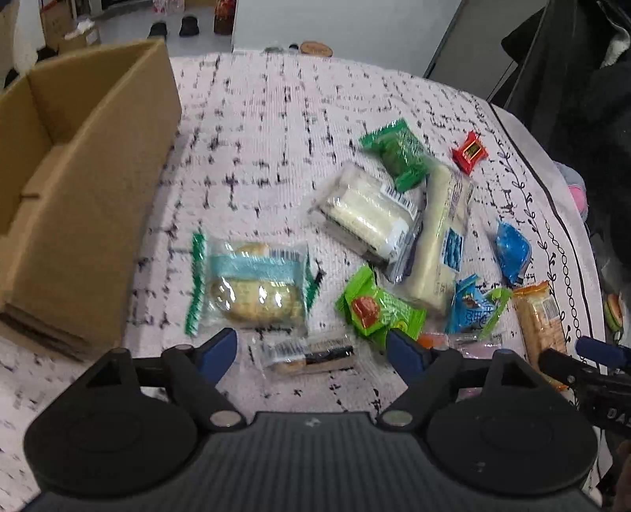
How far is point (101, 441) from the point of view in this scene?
4.2 centimetres

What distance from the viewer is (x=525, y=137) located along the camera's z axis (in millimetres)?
302

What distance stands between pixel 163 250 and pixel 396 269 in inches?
6.15

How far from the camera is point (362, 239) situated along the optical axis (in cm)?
18.8

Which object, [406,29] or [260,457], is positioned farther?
[406,29]

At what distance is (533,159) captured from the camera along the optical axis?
0.952 ft

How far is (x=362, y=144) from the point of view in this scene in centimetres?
23.8

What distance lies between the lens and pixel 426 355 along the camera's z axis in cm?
10.0

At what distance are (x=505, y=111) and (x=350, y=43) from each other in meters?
1.01

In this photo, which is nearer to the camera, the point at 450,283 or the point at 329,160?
the point at 450,283

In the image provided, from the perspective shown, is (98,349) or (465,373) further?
(98,349)

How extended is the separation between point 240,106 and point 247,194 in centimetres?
11.2

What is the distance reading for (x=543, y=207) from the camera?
0.26 metres

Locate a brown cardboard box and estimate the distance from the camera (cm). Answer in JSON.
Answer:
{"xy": [79, 177], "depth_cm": 9.4}

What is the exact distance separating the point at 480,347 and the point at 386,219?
110mm

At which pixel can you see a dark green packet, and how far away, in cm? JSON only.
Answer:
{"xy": [398, 152], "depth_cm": 22.6}

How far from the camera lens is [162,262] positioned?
0.17 metres

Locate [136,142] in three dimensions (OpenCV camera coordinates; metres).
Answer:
(-0.105, -0.072, 0.142)

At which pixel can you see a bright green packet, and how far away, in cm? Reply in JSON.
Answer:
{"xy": [378, 311], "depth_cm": 16.6}

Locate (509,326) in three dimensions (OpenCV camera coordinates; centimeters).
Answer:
(15.8, 5.0, 19.3)

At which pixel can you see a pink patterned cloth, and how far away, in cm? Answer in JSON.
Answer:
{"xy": [276, 138], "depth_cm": 24.0}
